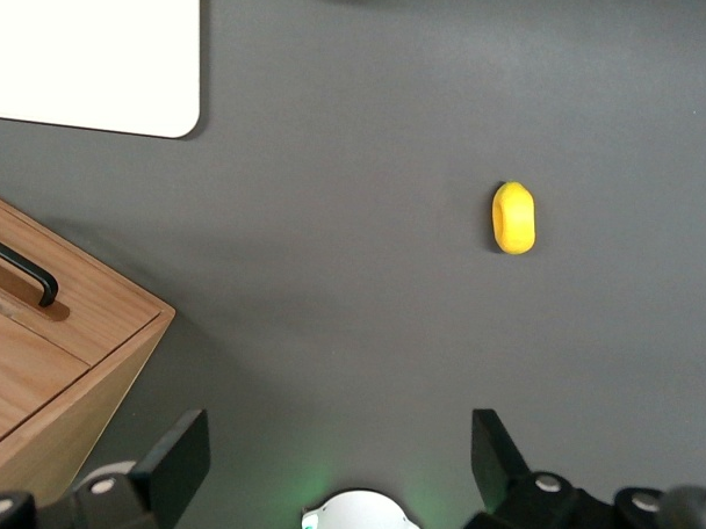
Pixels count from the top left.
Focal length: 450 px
Prompt: Would you say point (200, 478) or point (155, 398) is farther from the camera?
Response: Point (155, 398)

Prompt: Tell me how far it is between point (388, 285) and point (200, 478).
Response: Roughly 457 millimeters

Prompt: Order point (478, 162) and point (472, 377) by distance to the camera: which is closest?
Response: Point (478, 162)

Prompt: Distance from camera to point (684, 198): does it exceed 370 millimeters? Yes or no?
Response: Yes

